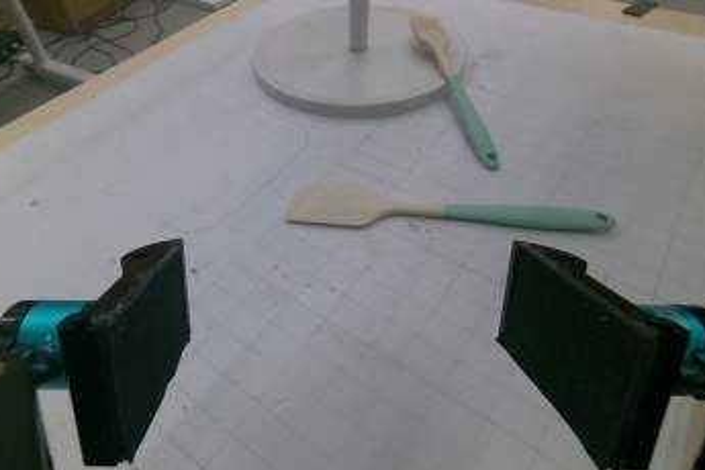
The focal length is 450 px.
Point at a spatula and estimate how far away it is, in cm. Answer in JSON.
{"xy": [327, 203], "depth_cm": 31.3}
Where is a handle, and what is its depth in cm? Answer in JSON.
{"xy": [530, 217], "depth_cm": 28.2}
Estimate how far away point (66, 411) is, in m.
0.23
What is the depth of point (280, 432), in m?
0.21
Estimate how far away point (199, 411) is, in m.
0.22
